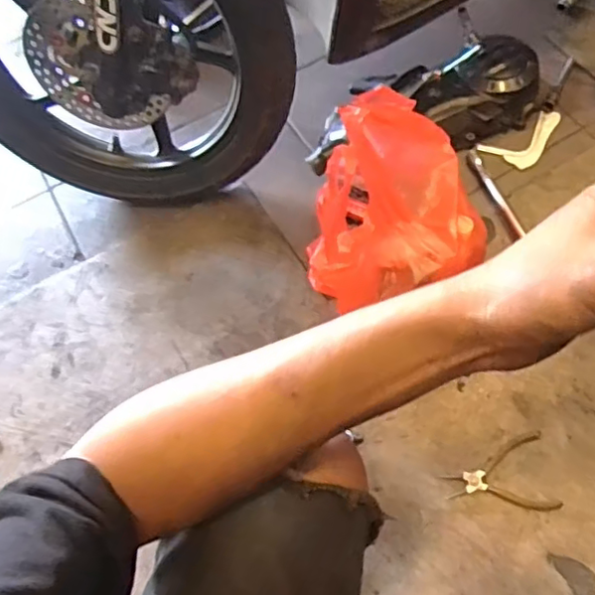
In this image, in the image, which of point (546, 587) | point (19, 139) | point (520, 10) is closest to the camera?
point (546, 587)

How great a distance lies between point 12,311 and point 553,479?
0.806 meters

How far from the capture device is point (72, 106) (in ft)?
2.879

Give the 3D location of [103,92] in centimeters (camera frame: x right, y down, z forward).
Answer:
(-24.4, -26.2, 82.6)

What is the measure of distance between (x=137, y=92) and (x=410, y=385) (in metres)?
0.650

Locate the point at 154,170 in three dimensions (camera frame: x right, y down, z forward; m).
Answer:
(-0.219, -0.198, 0.997)

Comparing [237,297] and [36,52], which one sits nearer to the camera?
[36,52]

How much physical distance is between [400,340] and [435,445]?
52.7 centimetres

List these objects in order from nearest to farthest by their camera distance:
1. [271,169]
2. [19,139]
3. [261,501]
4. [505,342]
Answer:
[505,342]
[261,501]
[19,139]
[271,169]

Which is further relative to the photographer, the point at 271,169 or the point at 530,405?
the point at 271,169

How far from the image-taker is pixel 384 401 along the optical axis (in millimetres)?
324

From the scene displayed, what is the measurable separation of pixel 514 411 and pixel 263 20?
0.592m

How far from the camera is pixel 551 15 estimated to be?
1.139 m

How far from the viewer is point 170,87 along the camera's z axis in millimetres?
798

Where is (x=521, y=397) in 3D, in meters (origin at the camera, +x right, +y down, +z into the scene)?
(0.298, 0.133, 0.799)

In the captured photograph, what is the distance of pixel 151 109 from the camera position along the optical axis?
2.817 feet

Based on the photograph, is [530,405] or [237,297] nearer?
[530,405]

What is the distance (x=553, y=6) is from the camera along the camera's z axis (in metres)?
1.152

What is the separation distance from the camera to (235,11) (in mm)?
765

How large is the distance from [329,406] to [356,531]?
0.103 m

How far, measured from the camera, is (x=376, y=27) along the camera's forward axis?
2.671 ft

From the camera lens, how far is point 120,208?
40.96 inches

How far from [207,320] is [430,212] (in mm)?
393
